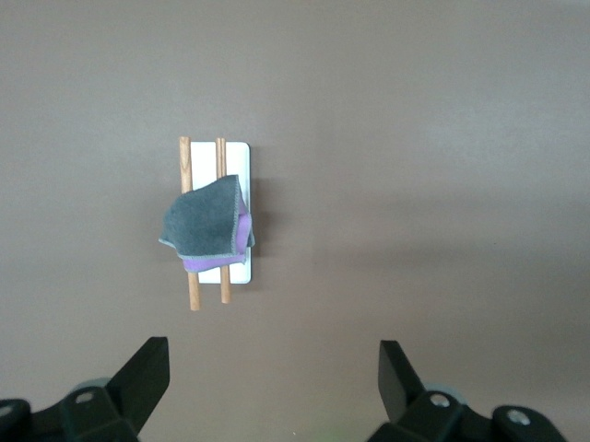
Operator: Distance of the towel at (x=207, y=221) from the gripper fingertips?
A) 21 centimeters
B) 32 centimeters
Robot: B) 32 centimeters
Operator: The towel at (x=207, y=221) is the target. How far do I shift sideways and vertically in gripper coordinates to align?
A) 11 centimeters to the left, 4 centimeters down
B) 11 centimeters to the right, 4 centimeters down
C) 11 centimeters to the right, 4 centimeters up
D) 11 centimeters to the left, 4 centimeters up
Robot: D) 11 centimeters to the left, 4 centimeters up
